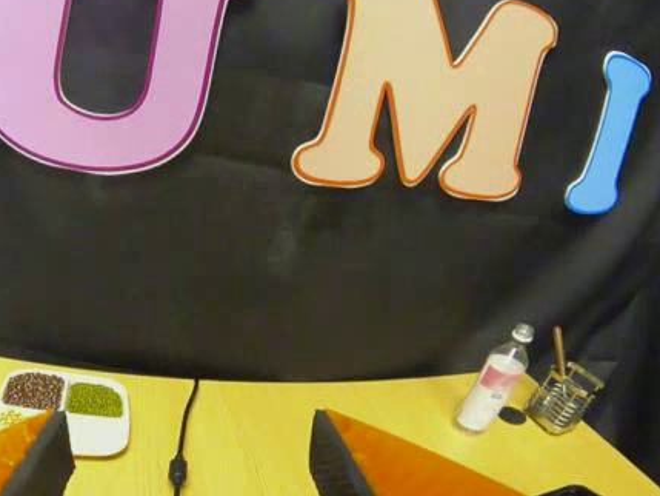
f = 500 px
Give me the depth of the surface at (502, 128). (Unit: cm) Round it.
61
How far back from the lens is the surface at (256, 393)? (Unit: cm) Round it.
64
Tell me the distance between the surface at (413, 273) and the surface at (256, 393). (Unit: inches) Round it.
11
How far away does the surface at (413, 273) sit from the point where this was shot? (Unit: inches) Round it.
26
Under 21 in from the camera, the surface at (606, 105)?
no
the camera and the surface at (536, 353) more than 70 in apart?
no
